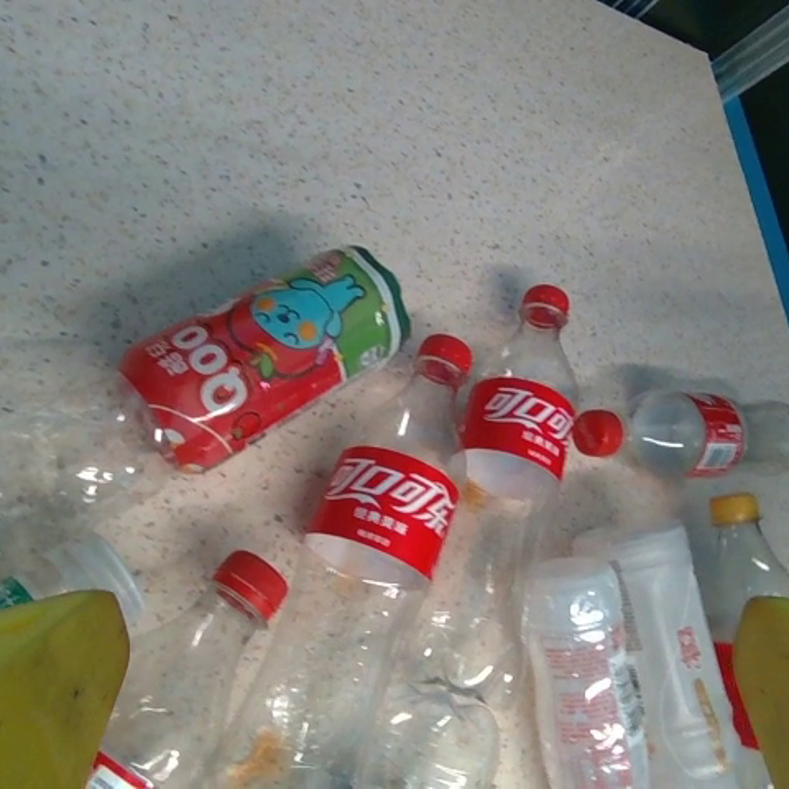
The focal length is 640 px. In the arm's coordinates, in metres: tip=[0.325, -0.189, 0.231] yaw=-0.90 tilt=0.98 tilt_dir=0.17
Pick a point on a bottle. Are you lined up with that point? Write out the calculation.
Bottle: at (299, 727)
Going straight down, the gripper lands at: (128, 623)
Offset right in the picture ≈ 0.080 m
Offset up in the picture ≈ -0.044 m
Picture right, in the arm's axes = (cos(yaw), sin(yaw)) = (cos(-0.90), sin(-0.90)) = (0.622, -0.783)
Picture up, in the arm's axes = (-sin(yaw), cos(yaw)) = (0.783, 0.622)
Move = offset right · picture right + offset up · picture up = 0.080 · (0.622, -0.783) + (-0.044) · (0.783, 0.622) = (0.015, -0.090) m
Target = tip + move = (0.325, -0.189) + (0.015, -0.090) = (0.340, -0.279) m
Length of the move = √(0.015² + (-0.090)²) = 0.091 m
Lined up (within 0.02 m)? 0.091 ≥ 0.02, so no
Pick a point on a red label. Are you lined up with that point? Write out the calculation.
Red label: at (388, 502)
Going straight down, the gripper lands at: (128, 623)
Offset right in the picture ≈ 0.087 m
Offset up in the picture ≈ 0.051 m
Picture right, in the arm's axes = (cos(yaw), sin(yaw)) = (cos(-0.90), sin(-0.90)) = (0.622, -0.783)
Picture up, in the arm's axes = (-sin(yaw), cos(yaw)) = (0.783, 0.622)
Move = offset right · picture right + offset up · picture up = 0.087 · (0.622, -0.783) + 0.051 · (0.783, 0.622) = (0.094, -0.036) m
Target = tip + move = (0.325, -0.189) + (0.094, -0.036) = (0.419, -0.225) m
Length of the move = √(0.094² + (-0.036)²) = 0.101 m
Lined up (within 0.02 m)? 0.101 ≥ 0.02, so no
